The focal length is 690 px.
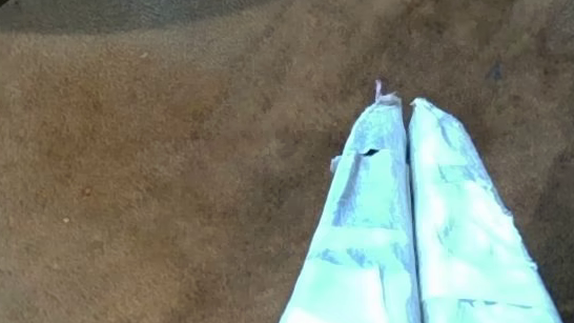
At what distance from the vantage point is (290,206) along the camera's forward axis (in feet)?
1.958

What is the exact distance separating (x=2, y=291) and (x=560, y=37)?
0.540 m

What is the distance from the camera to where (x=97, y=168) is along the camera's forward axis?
61.0 centimetres

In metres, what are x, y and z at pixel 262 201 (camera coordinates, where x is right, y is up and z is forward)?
(-0.021, -0.035, 0.599)

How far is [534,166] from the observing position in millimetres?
572

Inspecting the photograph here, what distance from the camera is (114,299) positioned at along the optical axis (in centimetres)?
62.2

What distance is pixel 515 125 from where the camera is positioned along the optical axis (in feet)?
1.871

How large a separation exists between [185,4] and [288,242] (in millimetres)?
223

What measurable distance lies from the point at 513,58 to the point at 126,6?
13.09 inches

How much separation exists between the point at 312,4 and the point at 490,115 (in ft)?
0.585

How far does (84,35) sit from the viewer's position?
599mm

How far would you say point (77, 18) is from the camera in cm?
59.8

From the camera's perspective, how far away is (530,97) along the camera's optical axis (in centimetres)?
56.7

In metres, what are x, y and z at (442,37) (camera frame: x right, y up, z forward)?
(0.131, 0.105, 0.569)

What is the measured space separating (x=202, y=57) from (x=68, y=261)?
218 millimetres

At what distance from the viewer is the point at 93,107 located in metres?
0.605

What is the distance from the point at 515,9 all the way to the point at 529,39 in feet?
0.090

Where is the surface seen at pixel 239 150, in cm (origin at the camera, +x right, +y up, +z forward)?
(-4.1, 0.9, 59.6)
